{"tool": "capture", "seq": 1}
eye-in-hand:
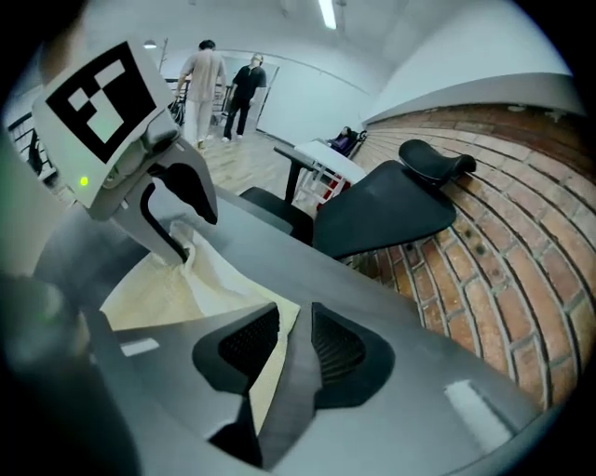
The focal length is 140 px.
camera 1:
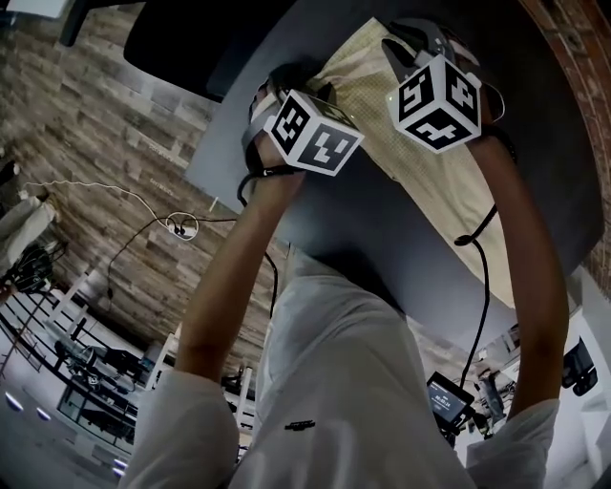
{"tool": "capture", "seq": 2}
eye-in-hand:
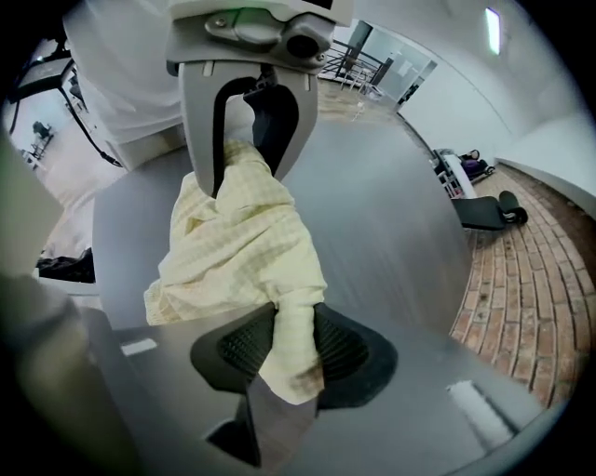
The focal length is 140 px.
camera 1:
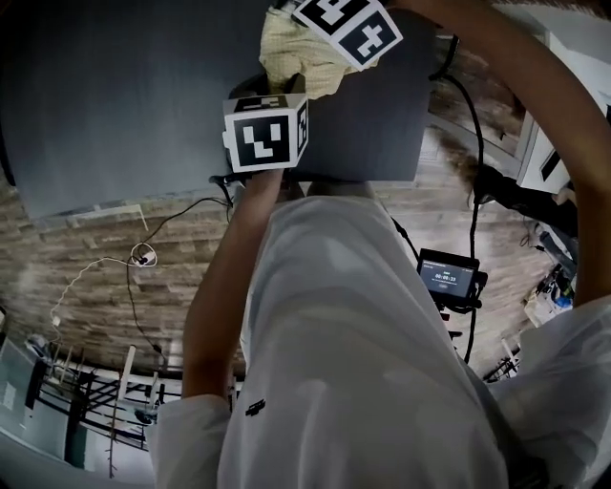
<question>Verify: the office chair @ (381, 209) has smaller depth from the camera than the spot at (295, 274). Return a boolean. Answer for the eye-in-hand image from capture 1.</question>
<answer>False</answer>
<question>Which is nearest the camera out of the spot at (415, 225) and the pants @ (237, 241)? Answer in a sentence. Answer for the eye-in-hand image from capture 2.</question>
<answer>Of the two, the spot at (415, 225) and the pants @ (237, 241), the one nearest the camera is the pants @ (237, 241).</answer>
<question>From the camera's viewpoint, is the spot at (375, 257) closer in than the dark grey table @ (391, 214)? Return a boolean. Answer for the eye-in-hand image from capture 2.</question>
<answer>True</answer>
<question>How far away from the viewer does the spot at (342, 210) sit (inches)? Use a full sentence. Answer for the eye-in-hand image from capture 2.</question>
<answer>The distance between the camera and the spot at (342, 210) comes out to 10.1 inches.</answer>
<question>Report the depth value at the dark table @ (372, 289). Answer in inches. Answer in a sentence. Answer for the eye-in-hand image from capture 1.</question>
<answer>From the look of it, the dark table @ (372, 289) is 10.3 inches from the camera.</answer>
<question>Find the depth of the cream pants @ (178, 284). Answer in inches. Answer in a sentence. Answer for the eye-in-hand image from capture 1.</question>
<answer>Along the camera's viewing axis, the cream pants @ (178, 284) are 5.3 inches out.</answer>
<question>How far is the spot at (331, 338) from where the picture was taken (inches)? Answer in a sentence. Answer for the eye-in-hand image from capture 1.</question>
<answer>The distance from the camera to the spot at (331, 338) is 2.8 inches.</answer>
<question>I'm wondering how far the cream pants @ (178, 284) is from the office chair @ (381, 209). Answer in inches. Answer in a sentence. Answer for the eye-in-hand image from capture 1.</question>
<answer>Going straight from the office chair @ (381, 209) to the cream pants @ (178, 284) covers 21.0 inches.</answer>
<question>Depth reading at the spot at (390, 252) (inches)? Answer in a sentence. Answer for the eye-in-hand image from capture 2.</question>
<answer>The estimated depth of the spot at (390, 252) from the camera is 10.4 inches.</answer>
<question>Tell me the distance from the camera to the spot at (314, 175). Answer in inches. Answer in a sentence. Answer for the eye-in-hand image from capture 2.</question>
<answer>The z-distance from the camera to the spot at (314, 175) is 10.6 inches.</answer>
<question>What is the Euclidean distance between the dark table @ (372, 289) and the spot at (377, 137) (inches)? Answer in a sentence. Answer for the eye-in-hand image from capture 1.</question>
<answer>The 3D distance between the dark table @ (372, 289) and the spot at (377, 137) comes to 74.5 inches.</answer>
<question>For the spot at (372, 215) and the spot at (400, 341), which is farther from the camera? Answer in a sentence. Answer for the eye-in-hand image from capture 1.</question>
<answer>Of the spot at (372, 215) and the spot at (400, 341), the one sitting further away is the spot at (372, 215).</answer>
